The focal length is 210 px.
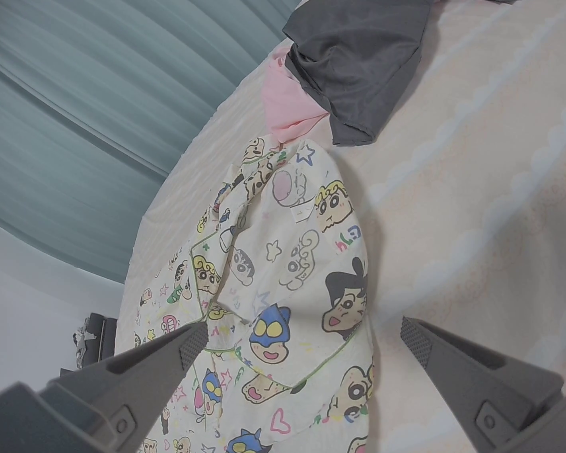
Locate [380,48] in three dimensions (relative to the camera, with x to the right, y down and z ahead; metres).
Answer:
(0.098, -0.184, 0.155)

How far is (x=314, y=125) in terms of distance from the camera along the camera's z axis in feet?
0.84

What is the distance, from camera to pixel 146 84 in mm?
985

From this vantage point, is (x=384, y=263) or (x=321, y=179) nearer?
(x=384, y=263)

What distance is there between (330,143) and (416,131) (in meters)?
0.10

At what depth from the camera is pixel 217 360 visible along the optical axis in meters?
0.21

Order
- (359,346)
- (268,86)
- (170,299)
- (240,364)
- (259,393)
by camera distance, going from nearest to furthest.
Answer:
(359,346) → (259,393) → (240,364) → (268,86) → (170,299)

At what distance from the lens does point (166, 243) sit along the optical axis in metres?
0.54

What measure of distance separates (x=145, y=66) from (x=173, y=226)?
3.781 ft

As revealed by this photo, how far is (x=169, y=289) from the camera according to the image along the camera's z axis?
0.36 metres

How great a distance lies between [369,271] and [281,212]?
0.10m

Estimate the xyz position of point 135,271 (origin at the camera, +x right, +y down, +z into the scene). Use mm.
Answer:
(-628, 191, 767)

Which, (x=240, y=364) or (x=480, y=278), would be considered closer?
(x=480, y=278)

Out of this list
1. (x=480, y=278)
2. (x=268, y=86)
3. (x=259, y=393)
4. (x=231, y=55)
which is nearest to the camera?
(x=480, y=278)

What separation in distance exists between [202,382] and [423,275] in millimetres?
264

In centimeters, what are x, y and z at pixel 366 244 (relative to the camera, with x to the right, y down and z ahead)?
(6.2, 1.4, 14.5)

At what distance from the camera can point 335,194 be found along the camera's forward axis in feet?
0.52

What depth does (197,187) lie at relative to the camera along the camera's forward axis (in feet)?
1.73

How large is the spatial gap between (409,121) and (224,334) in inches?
11.42

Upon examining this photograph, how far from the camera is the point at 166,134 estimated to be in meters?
1.24

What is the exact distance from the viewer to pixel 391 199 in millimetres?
144

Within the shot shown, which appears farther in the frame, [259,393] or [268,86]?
[268,86]

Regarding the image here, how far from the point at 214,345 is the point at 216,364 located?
23mm
